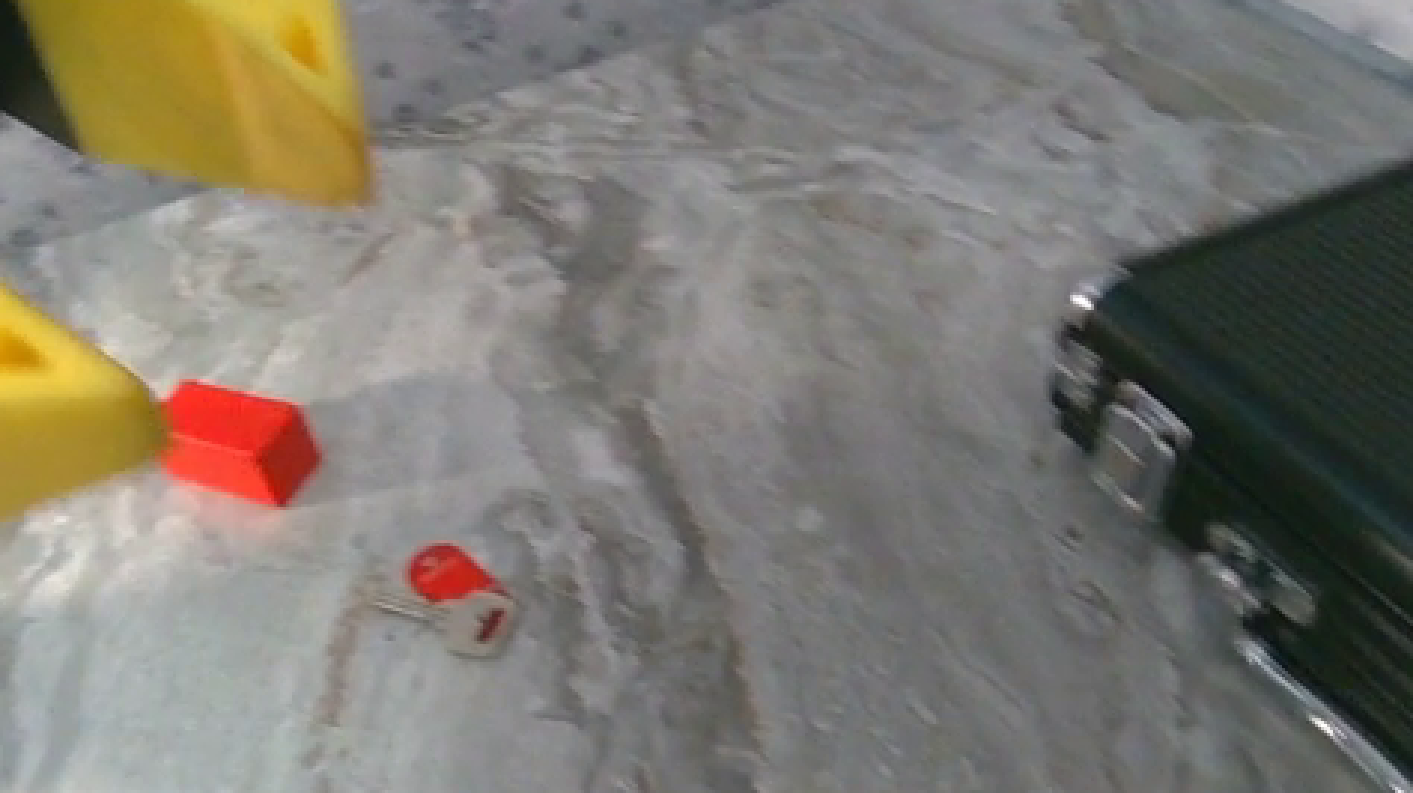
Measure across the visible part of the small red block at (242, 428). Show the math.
Actual size ~ 3.8 cm
Endpoints: (228, 491), (250, 395)
Apparent size = sqrt((250 - 228)**2 + (491 - 395)**2) = 98 px
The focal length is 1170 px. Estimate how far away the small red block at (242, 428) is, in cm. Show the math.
Depth = focal length * actual size / apparent size = 1170 * 3.8 / 98 = 45.4 cm
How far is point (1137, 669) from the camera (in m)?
0.340
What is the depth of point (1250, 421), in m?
0.311
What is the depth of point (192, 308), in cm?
55.5
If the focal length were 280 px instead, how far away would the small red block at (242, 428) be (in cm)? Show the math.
Depth = focal length * actual size / apparent size = 280 * 3.8 / 98 = 10.9 cm
